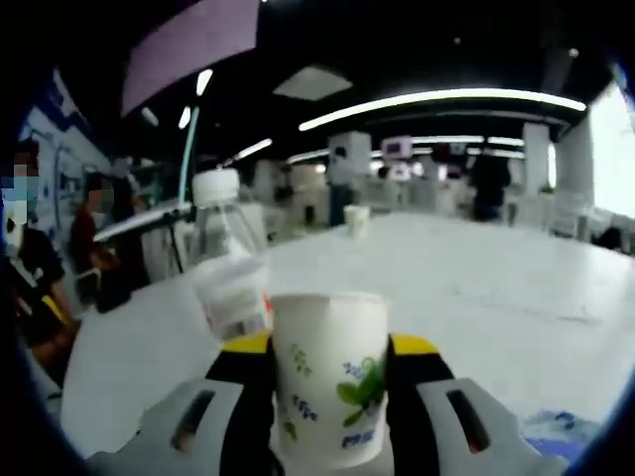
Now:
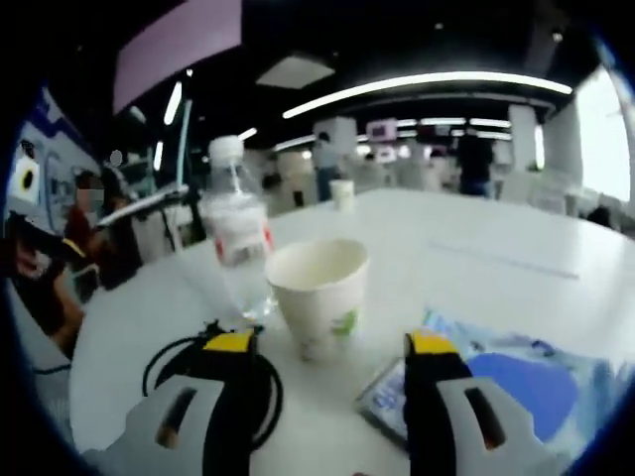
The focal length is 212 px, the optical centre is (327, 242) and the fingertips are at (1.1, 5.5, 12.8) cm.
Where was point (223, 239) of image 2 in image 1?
[211, 309]
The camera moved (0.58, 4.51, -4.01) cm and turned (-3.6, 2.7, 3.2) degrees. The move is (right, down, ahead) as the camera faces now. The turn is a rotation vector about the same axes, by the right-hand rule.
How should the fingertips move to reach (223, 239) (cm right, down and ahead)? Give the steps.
Same point in image 1: (211, 309)
Lens distortion: too large to triangulate
Depth by eye ≈ 16.4 cm
Right of the camera ≈ -8.8 cm
Down from the camera ≈ -0.2 cm
Offset = (right, down, depth) - fingertips = (-8.8, -0.2, 16.4) - (1.1, 5.5, 12.8) = (-9.9, -5.7, 3.6) cm
Would closing now pinch that exact spot? no
